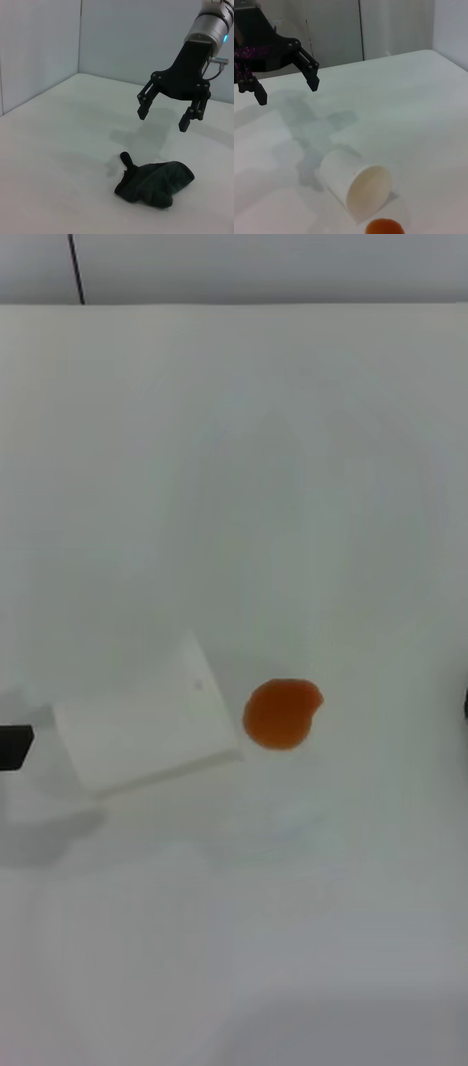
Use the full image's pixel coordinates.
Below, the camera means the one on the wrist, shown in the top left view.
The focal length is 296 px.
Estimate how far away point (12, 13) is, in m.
0.61
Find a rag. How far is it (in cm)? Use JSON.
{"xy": [155, 182], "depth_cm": 46.0}
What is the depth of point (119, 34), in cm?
90.6
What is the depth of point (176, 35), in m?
0.85
